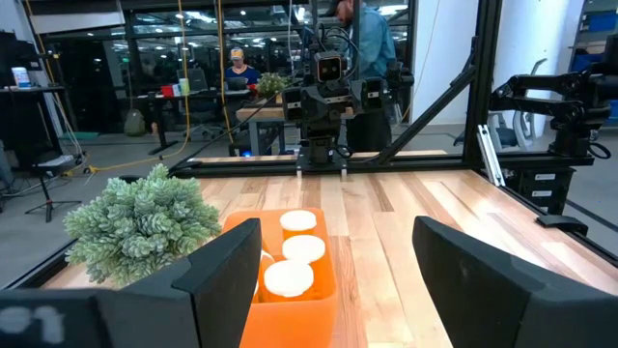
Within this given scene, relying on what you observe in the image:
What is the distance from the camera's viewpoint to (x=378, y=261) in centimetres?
42.1

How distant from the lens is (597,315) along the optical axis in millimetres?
44

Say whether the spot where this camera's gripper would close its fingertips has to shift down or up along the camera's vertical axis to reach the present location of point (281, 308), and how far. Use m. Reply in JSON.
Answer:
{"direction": "down", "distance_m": 0.085}

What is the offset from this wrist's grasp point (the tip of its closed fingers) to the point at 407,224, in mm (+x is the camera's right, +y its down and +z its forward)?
(148, 57, 404)

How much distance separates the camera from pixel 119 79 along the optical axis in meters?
4.29

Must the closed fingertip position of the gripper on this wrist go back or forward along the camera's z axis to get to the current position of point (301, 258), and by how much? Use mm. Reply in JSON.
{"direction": "forward", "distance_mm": 199}

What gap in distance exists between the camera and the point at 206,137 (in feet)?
13.53

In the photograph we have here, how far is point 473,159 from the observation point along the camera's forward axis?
73.9 centimetres

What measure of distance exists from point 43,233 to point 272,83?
217.7cm

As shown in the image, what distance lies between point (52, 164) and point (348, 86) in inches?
160.42

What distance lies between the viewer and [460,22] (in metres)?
3.63

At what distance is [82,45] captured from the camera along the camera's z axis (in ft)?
13.54

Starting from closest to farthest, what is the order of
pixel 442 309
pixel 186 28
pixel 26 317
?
1. pixel 26 317
2. pixel 442 309
3. pixel 186 28

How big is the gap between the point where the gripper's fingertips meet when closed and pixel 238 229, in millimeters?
36

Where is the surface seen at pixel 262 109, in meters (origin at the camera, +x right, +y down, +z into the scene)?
(-0.308, -0.428, 1.955)

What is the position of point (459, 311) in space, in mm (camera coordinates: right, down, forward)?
(37, 34, 79)

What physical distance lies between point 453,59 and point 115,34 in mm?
4391

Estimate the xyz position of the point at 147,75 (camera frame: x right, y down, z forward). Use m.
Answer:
(-2.266, -1.412, 4.282)

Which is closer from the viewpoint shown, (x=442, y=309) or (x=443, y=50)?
(x=442, y=309)

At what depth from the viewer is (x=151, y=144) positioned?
4.45 meters

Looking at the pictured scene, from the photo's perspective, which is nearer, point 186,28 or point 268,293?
point 268,293

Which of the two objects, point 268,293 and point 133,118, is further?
point 133,118

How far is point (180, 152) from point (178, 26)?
5.695 feet

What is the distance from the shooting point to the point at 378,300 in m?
0.35

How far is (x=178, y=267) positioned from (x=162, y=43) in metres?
4.93

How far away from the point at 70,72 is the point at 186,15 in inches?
69.35

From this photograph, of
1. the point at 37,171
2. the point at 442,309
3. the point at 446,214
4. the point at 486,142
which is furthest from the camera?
the point at 37,171
